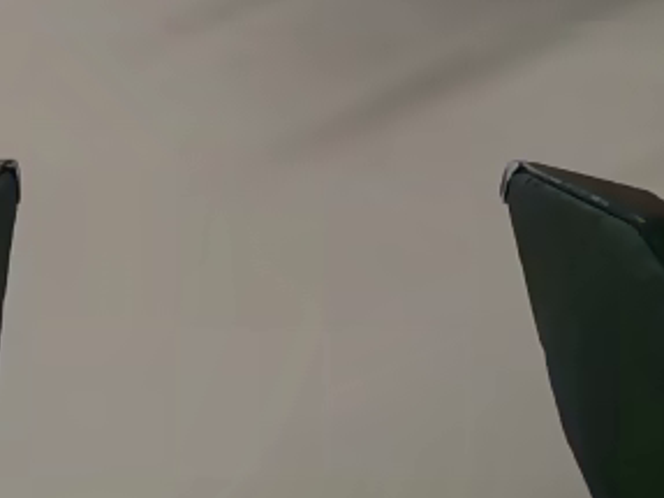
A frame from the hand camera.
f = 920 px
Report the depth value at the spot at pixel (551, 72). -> about 34.1 centimetres
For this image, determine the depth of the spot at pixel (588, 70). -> about 34.4 centimetres
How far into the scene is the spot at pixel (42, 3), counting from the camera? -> about 36.3 centimetres
